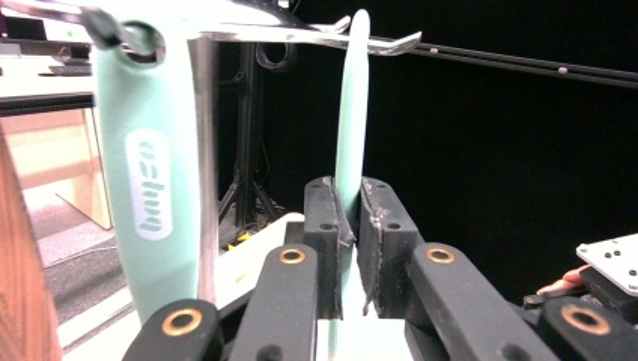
Q1. The surface at column 328, row 194 is less than 20 centimetres from camera, true?
1: No
2: Yes
A1. 2

Q2. Would you say the surface at column 280, row 172 or the surface at column 604, row 221 is farther from the camera?
1: the surface at column 604, row 221
2: the surface at column 280, row 172
A2. 2

Q3. Please tell me the depth of the surface at column 468, row 208 as seen from the camera.
1: 115.7 centimetres
2: 59.0 centimetres
A3. 1

Q4. By how much does the camera's distance to the surface at column 85, row 286 exceed its distance to the surface at column 24, row 286?
1: 114.7 centimetres
2: 64.4 centimetres
A4. 1

Q5. Estimate depth: the surface at column 422, row 136.
1: 117.1 centimetres
2: 279.4 centimetres
3: 180.9 centimetres
A5. 1

Q6. What is the direct line distance between the surface at column 24, row 286 and the surface at column 422, row 136?
1: 199.2 centimetres
2: 118.6 centimetres
A6. 2

